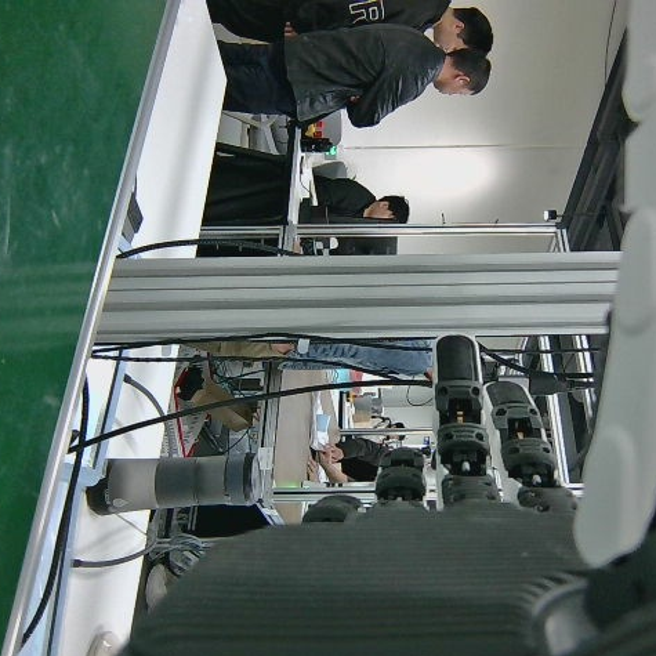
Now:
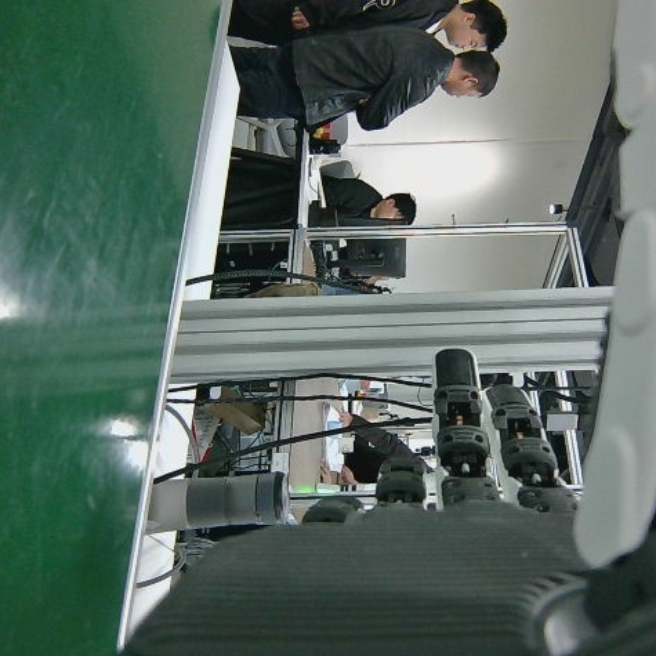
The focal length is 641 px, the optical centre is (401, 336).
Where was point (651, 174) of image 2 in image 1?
on the gripper
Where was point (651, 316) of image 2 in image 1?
on the gripper
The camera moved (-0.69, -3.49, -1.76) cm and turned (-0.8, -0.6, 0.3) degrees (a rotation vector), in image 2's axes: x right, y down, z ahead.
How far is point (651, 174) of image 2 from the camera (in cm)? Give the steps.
In image 1: it moves with the camera, so can't triangulate
Depth by eye ≈ 7.6 cm
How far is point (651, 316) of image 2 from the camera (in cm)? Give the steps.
In image 1: it moves with the camera, so can't triangulate
Depth by eye ≈ 7.2 cm
